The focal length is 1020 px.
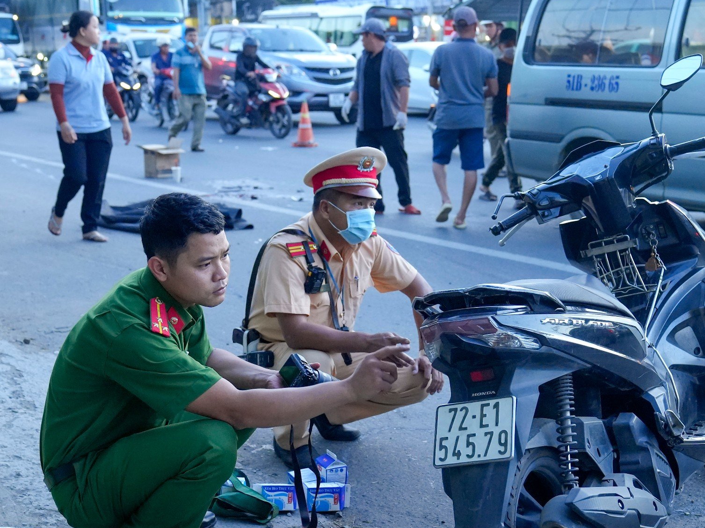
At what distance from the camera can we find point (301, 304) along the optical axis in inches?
147

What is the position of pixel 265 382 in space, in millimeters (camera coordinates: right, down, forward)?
(-258, 352, 3002)

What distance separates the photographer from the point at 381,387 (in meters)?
2.54

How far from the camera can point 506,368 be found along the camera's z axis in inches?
99.9

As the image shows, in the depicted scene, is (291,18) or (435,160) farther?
(291,18)

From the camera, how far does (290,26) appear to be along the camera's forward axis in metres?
21.7

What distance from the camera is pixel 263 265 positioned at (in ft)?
12.5

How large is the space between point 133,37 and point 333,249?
918 inches

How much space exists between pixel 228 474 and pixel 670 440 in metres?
1.31

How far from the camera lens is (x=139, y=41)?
25.4 m

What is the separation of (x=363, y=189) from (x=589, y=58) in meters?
5.06

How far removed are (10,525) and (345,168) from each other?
170 cm

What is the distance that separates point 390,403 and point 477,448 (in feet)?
4.74

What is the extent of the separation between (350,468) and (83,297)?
10.7 feet

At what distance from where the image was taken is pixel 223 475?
9.05ft

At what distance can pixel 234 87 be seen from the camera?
1739 centimetres

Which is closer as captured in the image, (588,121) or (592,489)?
(592,489)

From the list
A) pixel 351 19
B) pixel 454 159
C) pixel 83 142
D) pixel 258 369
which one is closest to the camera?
pixel 258 369

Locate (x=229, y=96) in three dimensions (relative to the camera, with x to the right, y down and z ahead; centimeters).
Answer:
(-210, -288, 1751)

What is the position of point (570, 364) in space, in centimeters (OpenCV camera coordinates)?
(56, 26, 260)

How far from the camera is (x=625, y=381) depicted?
2805 millimetres

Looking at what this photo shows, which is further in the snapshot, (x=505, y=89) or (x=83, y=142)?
(x=505, y=89)

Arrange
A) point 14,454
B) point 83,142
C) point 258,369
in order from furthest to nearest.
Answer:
point 83,142
point 14,454
point 258,369
